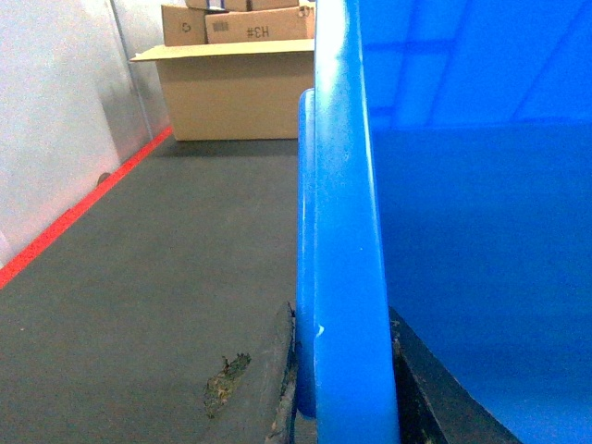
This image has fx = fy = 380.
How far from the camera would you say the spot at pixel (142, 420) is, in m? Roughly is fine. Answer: 0.36 metres
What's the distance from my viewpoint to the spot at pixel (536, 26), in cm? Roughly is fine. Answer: 22 centimetres
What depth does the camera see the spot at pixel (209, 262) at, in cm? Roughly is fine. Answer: 58 centimetres
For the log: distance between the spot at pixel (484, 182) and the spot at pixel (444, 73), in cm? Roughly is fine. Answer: 9 centimetres
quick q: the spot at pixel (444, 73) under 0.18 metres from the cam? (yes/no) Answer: no
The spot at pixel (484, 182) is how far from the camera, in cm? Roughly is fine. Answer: 28 centimetres
